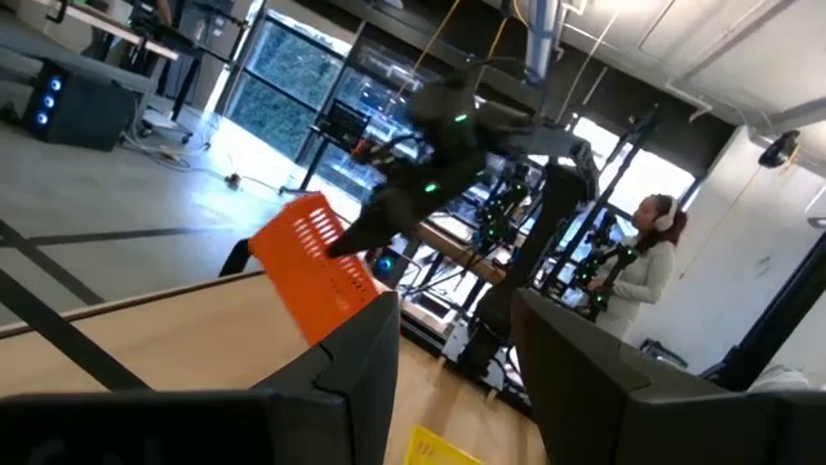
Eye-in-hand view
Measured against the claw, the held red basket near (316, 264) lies left.
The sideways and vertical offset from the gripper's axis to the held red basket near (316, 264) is 0.124 m left and 0.133 m down.
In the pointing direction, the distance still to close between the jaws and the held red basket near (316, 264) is 0.333 m.
